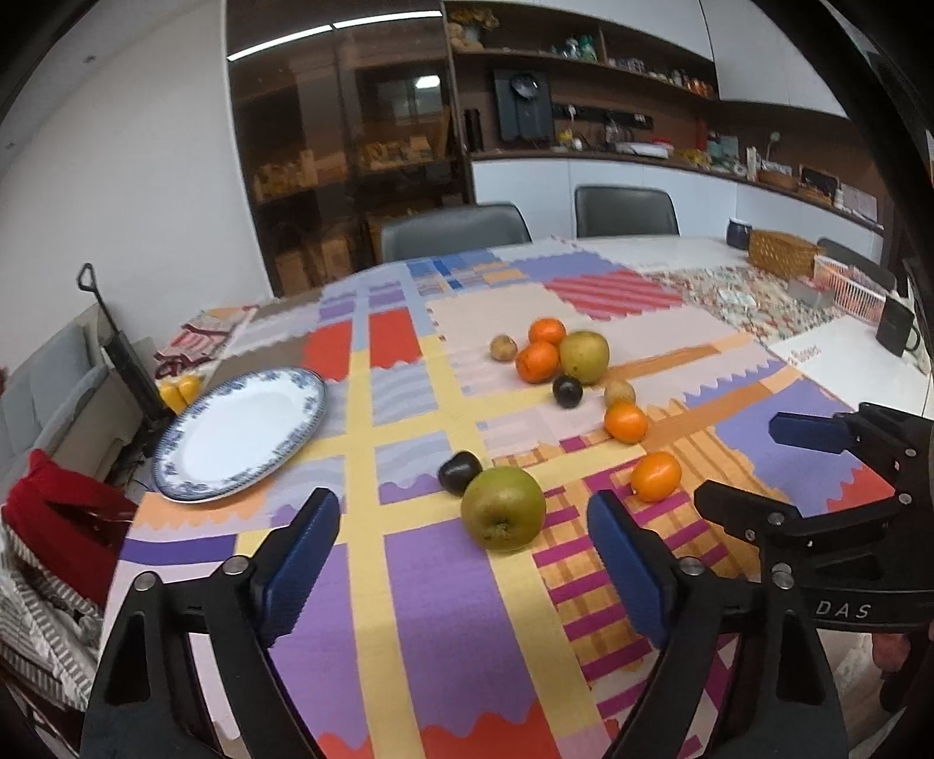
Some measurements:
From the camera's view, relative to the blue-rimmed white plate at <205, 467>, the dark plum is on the right.
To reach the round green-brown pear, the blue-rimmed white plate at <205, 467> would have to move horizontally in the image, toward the right.
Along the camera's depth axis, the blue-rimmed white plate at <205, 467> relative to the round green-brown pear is farther.
